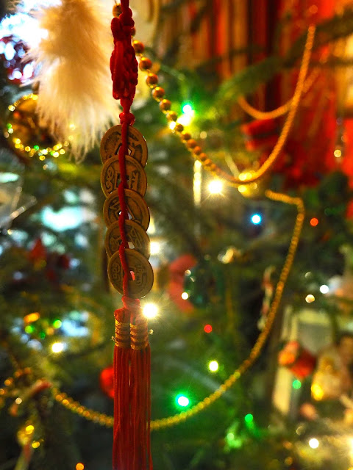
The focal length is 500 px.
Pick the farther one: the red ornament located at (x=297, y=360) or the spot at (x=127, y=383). The red ornament located at (x=297, y=360) is farther.
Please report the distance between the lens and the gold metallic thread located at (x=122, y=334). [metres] It's roughly 0.250 m from the lens.
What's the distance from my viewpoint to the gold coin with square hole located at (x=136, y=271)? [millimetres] Depth: 245 mm.
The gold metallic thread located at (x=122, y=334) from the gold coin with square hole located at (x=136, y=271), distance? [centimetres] They're about 3.3 cm apart.
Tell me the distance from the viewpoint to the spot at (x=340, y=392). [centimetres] I'd say 47.0 cm.
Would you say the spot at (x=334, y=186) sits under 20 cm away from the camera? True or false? false
